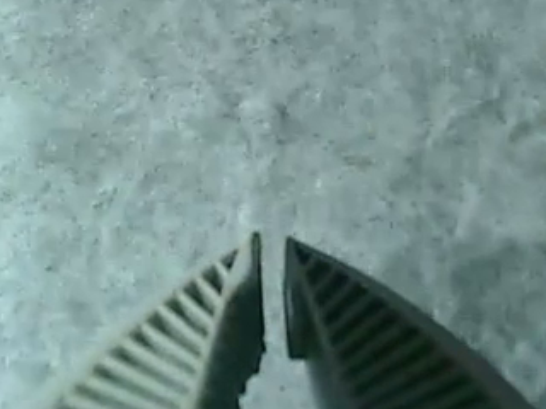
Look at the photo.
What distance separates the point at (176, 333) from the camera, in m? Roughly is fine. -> Around 0.10 meters
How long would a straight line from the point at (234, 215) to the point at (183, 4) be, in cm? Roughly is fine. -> Around 8 centimeters
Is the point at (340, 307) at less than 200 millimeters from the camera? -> Yes
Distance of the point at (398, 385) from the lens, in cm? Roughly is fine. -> Around 9 centimeters
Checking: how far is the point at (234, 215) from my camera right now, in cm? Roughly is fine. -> Around 20 centimeters
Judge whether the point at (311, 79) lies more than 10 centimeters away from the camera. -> Yes
